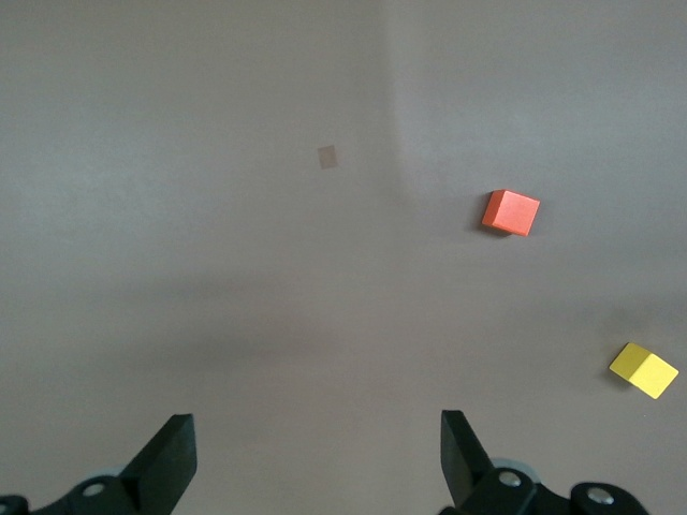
If the robot picked up the yellow cube at column 640, row 367 and carried it over to the orange cube at column 511, row 209, would it move up or down in the image? -> up
Across the image, toward the yellow cube at column 640, row 367, which way does the orange cube at column 511, row 209 need to go? Left or right? -> right
Is the orange cube at column 511, row 209 narrow enough to grasp if the fingers open to 0.03 m? Yes or no? -> no
